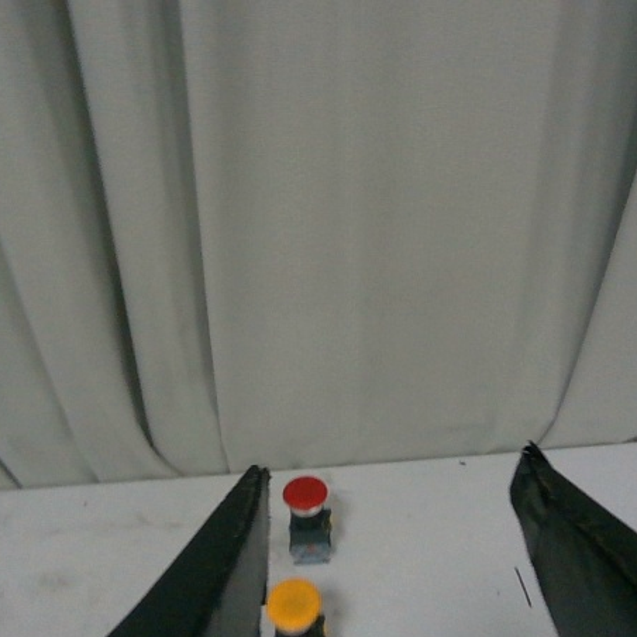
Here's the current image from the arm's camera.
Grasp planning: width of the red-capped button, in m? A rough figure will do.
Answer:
I'd estimate 0.03m.
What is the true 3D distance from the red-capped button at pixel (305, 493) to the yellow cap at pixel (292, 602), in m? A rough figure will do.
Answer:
Roughly 0.11m.
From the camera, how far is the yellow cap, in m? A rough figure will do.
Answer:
The depth is 0.33m.
